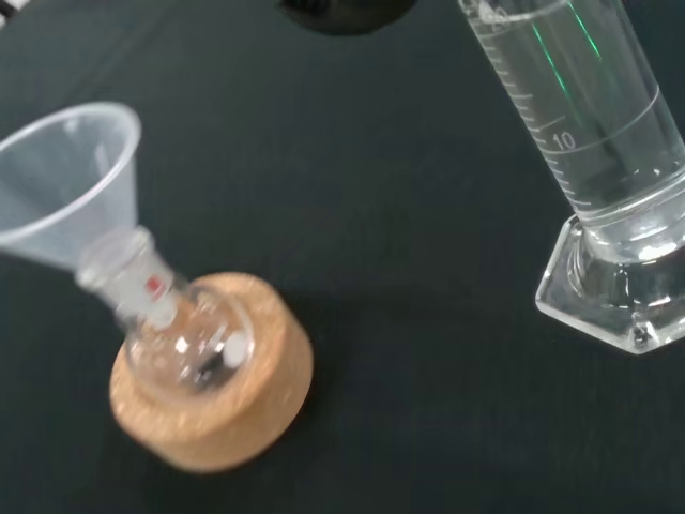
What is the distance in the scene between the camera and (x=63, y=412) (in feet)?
1.029

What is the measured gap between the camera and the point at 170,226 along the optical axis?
37.8cm

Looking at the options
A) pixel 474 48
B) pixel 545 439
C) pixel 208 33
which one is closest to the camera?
pixel 545 439

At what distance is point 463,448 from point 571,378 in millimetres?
47

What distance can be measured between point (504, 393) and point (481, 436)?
1.9 cm

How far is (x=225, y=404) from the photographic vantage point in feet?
0.792

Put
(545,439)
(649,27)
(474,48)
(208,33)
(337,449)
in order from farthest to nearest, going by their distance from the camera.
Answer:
(208,33)
(474,48)
(649,27)
(337,449)
(545,439)

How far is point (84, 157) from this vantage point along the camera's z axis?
8.48 inches

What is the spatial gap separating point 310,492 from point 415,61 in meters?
0.267

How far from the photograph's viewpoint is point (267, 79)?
0.450 meters

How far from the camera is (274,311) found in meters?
0.261

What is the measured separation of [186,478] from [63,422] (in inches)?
3.17

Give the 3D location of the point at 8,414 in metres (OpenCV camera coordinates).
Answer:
(-0.166, 0.077, 0.325)

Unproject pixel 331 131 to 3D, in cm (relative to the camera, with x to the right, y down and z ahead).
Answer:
(-0.8, -7.5, 38.7)

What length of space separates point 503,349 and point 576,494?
60mm

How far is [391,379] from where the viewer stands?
0.870 ft

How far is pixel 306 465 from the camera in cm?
25.4

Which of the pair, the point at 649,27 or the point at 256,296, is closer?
the point at 256,296

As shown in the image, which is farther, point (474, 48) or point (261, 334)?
point (474, 48)

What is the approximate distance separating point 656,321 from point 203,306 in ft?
0.544

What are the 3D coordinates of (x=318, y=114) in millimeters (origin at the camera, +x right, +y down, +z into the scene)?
(-17, -89, 403)

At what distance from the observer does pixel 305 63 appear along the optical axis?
446 mm

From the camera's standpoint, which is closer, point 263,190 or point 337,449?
point 337,449
